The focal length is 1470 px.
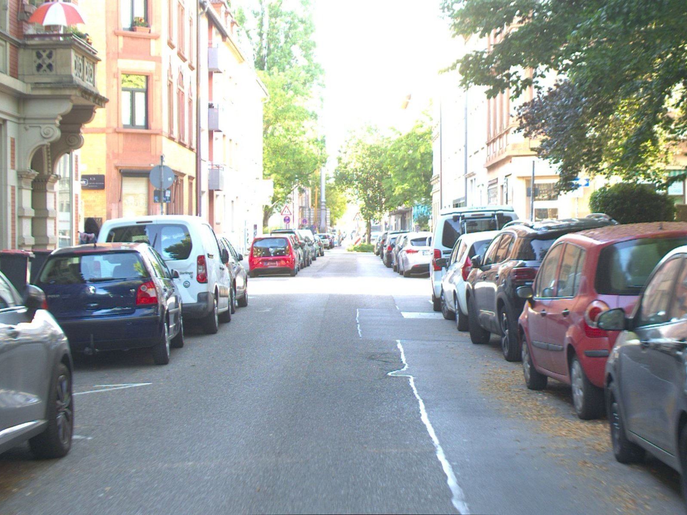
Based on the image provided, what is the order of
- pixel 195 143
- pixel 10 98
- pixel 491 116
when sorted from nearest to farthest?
pixel 10 98 → pixel 195 143 → pixel 491 116

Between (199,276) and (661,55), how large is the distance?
30.6 feet

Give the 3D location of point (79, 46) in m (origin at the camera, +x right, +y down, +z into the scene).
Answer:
(-5.14, -4.08, 28.74)

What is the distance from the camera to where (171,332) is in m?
17.1

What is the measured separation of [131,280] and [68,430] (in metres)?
7.24

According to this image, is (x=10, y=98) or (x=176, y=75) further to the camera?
(x=176, y=75)

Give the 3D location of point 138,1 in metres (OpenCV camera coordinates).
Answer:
(-6.90, -8.57, 49.60)

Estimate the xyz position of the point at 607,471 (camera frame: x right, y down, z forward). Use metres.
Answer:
(1.72, 1.39, 9.58)

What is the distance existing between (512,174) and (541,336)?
40731 mm

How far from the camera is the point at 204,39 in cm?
5873

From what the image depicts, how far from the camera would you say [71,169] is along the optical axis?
31692 mm

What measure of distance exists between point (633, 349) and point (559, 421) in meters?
2.59

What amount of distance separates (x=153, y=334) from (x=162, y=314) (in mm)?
247

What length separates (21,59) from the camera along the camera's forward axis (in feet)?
90.7

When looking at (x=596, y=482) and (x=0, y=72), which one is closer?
(x=596, y=482)

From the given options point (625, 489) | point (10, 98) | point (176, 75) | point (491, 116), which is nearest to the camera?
point (625, 489)

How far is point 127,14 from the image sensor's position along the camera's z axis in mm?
48923

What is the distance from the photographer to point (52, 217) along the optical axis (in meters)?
31.0

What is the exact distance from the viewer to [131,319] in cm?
1692

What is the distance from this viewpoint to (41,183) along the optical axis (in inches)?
1142

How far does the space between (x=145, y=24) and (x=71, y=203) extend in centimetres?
1853

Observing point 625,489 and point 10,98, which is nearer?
point 625,489

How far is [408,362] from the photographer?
17.3 meters
